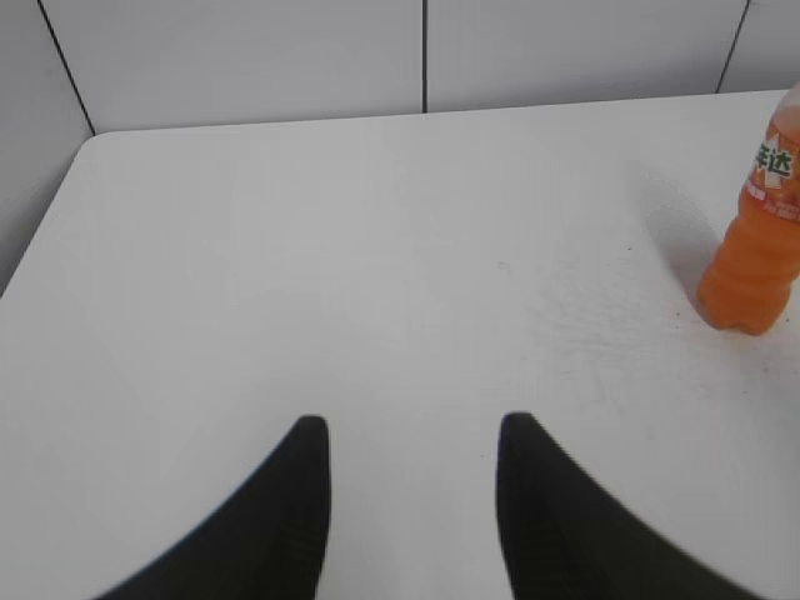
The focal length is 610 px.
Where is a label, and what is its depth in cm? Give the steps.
Pixel: (773, 181)
Endpoints: (772, 123), (772, 213)
Span in pixels = 213 - 123 = 90 px
True span ≈ 5.9 cm
Distance from the camera = focal length × true span / span in pixels = 610 × 5.9 / 90 = 40.0 cm
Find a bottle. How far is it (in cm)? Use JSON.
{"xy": [745, 286], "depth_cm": 45.7}
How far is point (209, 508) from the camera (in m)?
0.39
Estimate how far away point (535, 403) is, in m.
0.44
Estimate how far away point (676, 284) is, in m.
0.53
